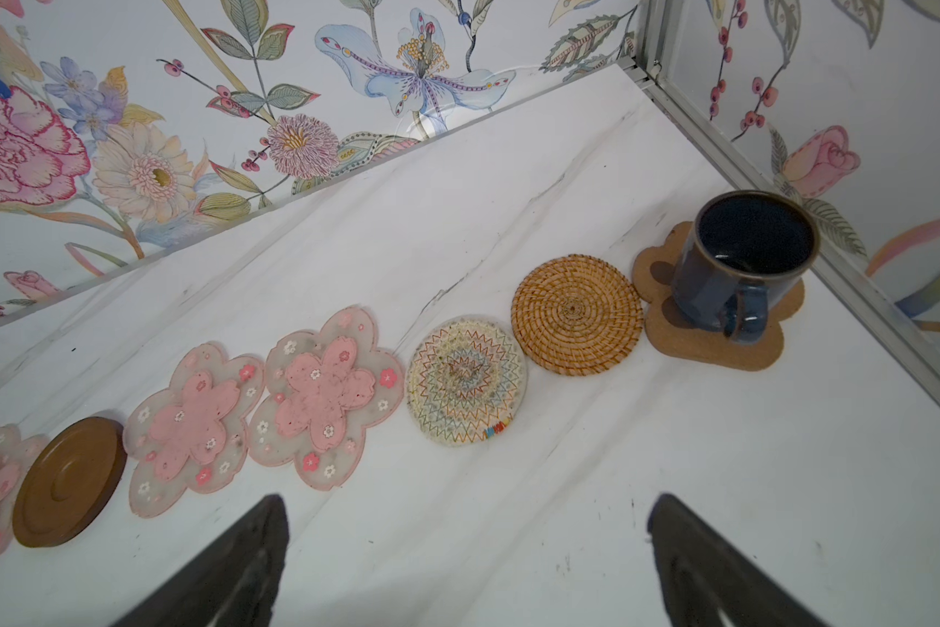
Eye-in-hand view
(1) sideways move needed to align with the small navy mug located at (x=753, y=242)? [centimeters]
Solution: right 20.1 cm
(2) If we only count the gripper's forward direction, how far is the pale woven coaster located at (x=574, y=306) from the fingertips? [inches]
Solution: 8.6 in
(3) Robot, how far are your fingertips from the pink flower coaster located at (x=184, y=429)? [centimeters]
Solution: 38.4 cm
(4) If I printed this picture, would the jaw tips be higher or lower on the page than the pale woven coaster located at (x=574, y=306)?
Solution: lower
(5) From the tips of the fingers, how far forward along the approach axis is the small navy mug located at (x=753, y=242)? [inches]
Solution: 7.0 in
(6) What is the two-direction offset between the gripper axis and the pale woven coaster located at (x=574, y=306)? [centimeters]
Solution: right 9.8 cm, down 5.5 cm
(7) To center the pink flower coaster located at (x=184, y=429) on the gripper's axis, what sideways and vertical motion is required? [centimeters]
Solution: left 27.0 cm, down 17.5 cm
